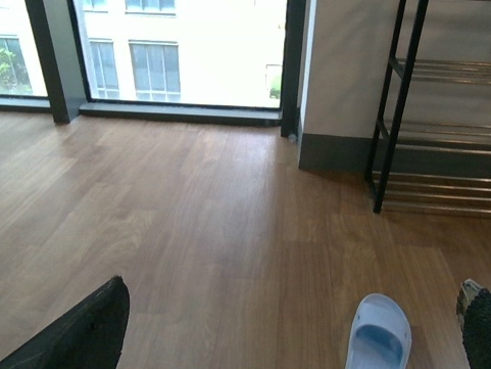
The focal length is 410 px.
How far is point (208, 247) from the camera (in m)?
0.913
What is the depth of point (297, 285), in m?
0.816
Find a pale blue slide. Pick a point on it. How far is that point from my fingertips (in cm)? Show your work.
Where the fingertips would meet: pixel (289, 290), depth ≈ 10.2 cm
Pale blue slide: pixel (380, 336), depth ≈ 67.8 cm
Forward = object depth − fingertip depth = 67.8 − 10.2 = 57.6 cm
Right of the fingertips ≈ 20.2 cm
Down from the fingertips ≈ 19.9 cm
Total distance = √(forward² + right² + down²) = √(57.6² + 20.2² + 19.9²) = 64.2 cm
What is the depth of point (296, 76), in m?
1.410
